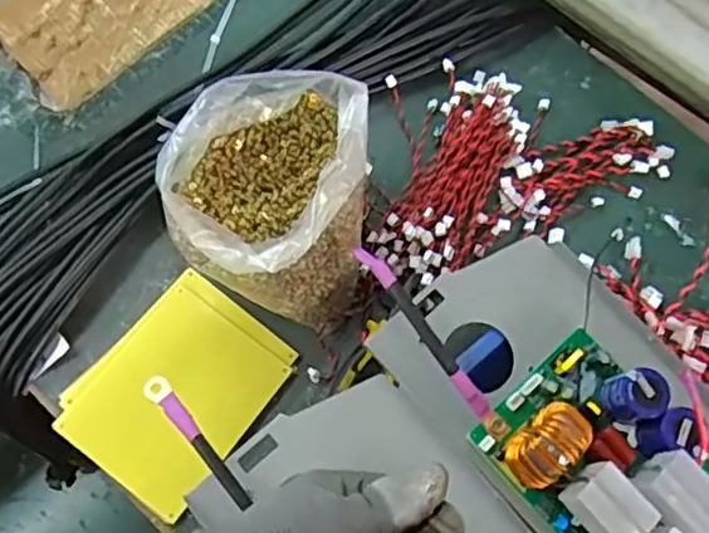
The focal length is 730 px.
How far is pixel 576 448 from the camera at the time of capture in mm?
474

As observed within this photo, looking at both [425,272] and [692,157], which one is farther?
[692,157]

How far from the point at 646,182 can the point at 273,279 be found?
1.238 ft

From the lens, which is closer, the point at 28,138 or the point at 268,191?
the point at 268,191

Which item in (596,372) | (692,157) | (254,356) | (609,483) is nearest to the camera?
(609,483)

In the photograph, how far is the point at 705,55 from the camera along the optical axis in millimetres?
649

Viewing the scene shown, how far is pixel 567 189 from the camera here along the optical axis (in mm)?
683

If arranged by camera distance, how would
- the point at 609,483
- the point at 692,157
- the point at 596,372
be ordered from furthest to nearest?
the point at 692,157
the point at 596,372
the point at 609,483

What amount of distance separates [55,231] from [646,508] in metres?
0.50

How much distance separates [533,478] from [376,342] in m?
0.15

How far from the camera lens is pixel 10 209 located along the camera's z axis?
2.058ft

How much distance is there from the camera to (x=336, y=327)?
633 millimetres

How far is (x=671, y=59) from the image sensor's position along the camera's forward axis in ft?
2.18

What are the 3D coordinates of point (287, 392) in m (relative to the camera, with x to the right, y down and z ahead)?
(-0.057, 0.107, 0.618)

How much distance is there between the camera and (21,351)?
0.60m

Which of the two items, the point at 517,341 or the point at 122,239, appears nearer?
the point at 517,341

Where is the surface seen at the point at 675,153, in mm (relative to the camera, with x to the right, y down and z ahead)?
(306, -107, 698)

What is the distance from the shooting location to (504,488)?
512mm

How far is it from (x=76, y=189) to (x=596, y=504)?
1.596ft

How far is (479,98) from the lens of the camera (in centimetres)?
69.2

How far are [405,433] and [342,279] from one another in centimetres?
14.0

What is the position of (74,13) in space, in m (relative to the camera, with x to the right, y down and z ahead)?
(-0.269, -0.244, 0.705)

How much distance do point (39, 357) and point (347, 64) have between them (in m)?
0.38
